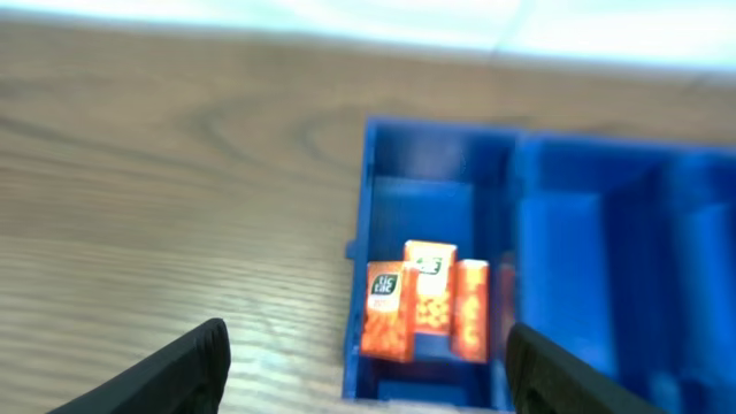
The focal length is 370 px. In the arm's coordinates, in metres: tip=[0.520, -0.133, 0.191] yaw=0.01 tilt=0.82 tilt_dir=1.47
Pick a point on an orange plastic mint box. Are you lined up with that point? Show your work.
Orange plastic mint box: pixel (472, 286)
Going straight down, the gripper lands at: (347, 343)
Error right in the image: about 0.084 m
Error up in the image: about 0.040 m
Image right, in the arm's axes = (cos(yaw), sin(yaw)) = (cos(0.01), sin(0.01)) = (1.000, 0.010)
Image up, in the arm's axes = (-sin(yaw), cos(yaw)) = (-0.010, 1.000)
Move = error right * image right + error up * image up = 0.084 * (1.000, 0.010) + 0.040 * (-0.010, 1.000) = (0.084, 0.041) m
Goal = tip + move = (0.520, -0.133) + (0.084, 0.041) = (0.604, -0.092) m
Distance to move = sqrt(0.084^2 + 0.041^2) = 0.093 m
Lined up (within 0.02 m)? 0.093 >= 0.02, so no
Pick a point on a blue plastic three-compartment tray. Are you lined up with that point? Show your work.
Blue plastic three-compartment tray: pixel (606, 211)
Going straight down, the gripper lands at: (347, 343)
Error right in the image: about 0.197 m
Error up in the image: about 0.104 m
Image right, in the arm's axes = (cos(yaw), sin(yaw)) = (cos(0.01), sin(0.01)) = (1.000, 0.010)
Image up, in the arm's axes = (-sin(yaw), cos(yaw)) = (-0.010, 1.000)
Move = error right * image right + error up * image up = 0.197 * (1.000, 0.010) + 0.104 * (-0.010, 1.000) = (0.196, 0.106) m
Goal = tip + move = (0.520, -0.133) + (0.196, 0.106) = (0.716, -0.027) m
Distance to move = sqrt(0.196^2 + 0.106^2) = 0.223 m
Lined up (within 0.02 m)? 0.223 >= 0.02, so no
